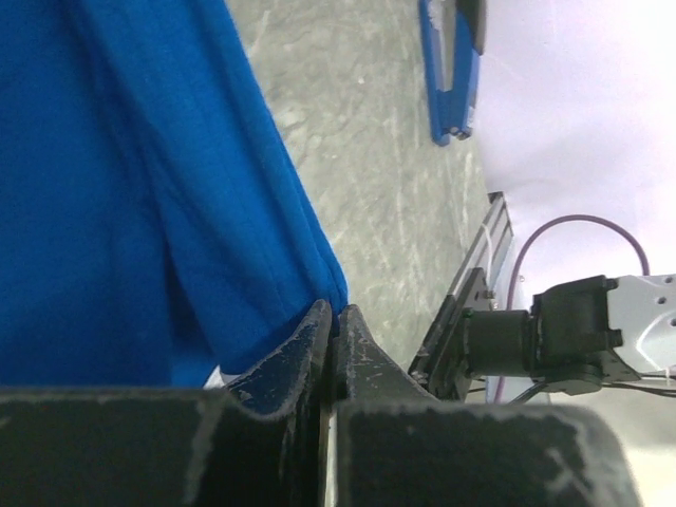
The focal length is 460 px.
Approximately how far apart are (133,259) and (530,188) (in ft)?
1.925

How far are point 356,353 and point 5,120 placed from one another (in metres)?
0.130

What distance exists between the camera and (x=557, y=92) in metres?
0.553

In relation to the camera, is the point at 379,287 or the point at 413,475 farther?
the point at 379,287

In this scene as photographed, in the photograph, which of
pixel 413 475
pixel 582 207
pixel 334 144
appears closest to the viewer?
pixel 413 475

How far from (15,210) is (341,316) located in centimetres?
10.6

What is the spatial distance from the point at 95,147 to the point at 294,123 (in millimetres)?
128

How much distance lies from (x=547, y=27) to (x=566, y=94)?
0.268 feet

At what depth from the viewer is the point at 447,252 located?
1.489 feet

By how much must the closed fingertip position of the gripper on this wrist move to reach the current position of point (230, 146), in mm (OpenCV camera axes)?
(-37, -55, 7)

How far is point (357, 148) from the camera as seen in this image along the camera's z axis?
1.062 ft

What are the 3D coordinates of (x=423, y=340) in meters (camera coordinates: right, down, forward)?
(0.073, 0.075, 0.389)

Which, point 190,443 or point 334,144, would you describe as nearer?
point 190,443

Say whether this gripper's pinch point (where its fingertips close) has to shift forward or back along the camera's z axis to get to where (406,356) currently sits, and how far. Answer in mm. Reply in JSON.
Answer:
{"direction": "forward", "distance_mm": 206}

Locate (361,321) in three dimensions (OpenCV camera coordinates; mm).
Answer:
(6, 18, 122)

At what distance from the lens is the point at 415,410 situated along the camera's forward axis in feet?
0.109

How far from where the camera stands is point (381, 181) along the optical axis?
0.350 m

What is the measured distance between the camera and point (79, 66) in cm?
15.6

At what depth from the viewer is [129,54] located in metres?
0.149

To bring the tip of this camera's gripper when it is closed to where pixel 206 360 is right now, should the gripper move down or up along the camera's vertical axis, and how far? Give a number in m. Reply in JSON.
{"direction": "down", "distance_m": 0.022}

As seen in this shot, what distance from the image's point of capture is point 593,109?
0.541 metres

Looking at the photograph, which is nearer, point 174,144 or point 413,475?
point 413,475

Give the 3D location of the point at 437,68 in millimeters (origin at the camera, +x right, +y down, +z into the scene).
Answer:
(99, -183, 447)

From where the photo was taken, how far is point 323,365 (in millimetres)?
92

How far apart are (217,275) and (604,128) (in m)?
0.559

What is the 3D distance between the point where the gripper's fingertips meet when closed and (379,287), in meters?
0.185

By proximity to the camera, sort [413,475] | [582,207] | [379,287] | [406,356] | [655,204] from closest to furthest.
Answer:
[413,475] < [379,287] < [406,356] < [655,204] < [582,207]
